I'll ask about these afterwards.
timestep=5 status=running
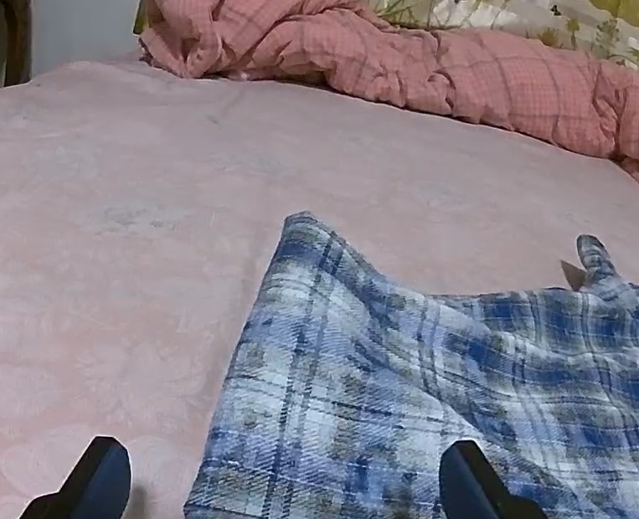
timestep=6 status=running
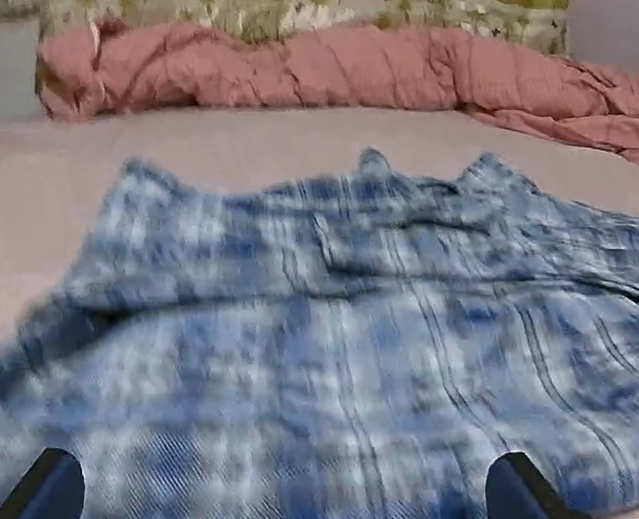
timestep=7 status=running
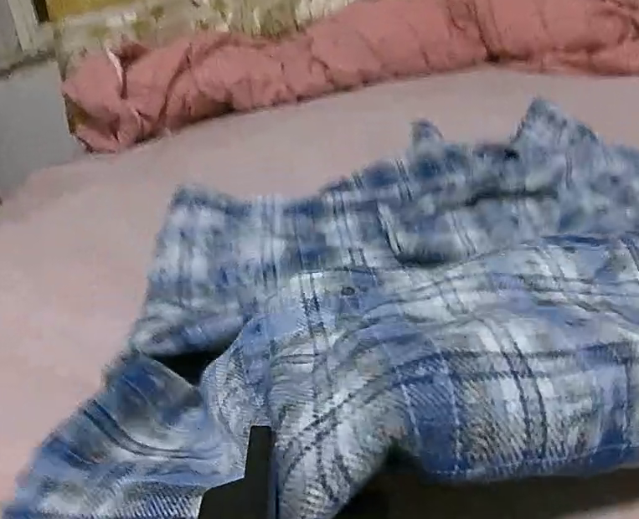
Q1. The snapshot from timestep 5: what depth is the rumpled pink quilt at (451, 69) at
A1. Around 0.860 m.

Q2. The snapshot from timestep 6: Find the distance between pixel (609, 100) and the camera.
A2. Around 0.916 m.

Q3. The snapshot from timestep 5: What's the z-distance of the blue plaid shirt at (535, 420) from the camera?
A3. Around 0.195 m.

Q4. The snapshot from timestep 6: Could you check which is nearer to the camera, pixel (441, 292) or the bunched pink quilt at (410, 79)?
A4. Pixel (441, 292).

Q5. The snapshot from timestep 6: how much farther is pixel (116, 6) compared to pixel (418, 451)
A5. Around 0.986 m.

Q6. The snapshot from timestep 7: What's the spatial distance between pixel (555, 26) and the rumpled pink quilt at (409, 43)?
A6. Around 0.323 m.

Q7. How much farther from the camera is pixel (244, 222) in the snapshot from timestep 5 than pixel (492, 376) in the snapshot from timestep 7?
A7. 0.226 m.

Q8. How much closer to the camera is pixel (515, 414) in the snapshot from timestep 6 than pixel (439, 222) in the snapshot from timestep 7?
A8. 0.143 m.

